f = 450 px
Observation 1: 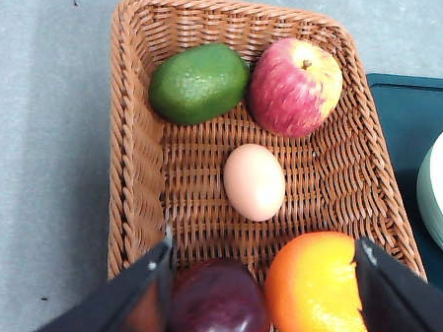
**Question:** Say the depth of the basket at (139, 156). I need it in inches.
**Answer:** About 11.9 inches

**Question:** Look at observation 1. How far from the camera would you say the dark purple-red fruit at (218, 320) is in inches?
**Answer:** About 9.7 inches

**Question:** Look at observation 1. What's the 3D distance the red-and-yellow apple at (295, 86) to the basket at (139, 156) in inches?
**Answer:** About 4.7 inches

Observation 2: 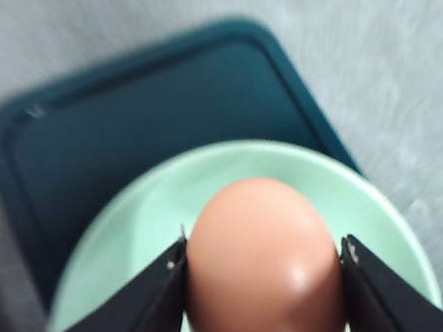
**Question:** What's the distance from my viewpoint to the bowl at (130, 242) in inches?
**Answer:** About 7.3 inches

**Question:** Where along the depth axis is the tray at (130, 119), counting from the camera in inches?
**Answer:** About 9.6 inches

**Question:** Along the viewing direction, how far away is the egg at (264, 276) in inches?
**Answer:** About 4.1 inches

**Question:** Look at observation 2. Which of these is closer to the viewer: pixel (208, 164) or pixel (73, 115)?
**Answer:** Pixel (208, 164)

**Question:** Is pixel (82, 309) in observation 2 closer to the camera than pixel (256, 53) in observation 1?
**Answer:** Yes

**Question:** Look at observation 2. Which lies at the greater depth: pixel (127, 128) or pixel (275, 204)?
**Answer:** Pixel (127, 128)

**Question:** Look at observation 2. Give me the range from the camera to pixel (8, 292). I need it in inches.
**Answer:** About 8.5 inches

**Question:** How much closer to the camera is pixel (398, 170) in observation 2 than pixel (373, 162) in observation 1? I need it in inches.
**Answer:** 3.2 inches

